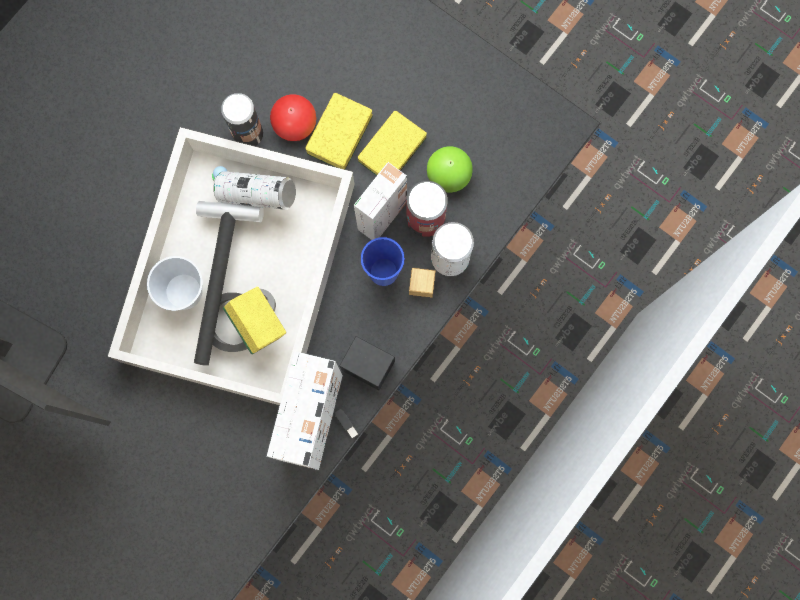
| the box at pixel [381, 202] vs the spot at pixel [431, 364] closest | The box at pixel [381, 202] |
| closer one (the sponge at pixel [339, 131], the spot at pixel [641, 492]) | The sponge at pixel [339, 131] |
| camera-to-spot at pixel [24, 530] distance | 1.84 meters |
| depth reading for the spot at pixel [714, 246] | 2.89 meters |
| straight-line distance the spot at pixel [431, 364] to the box at pixel [381, 202] | 1.13 meters |
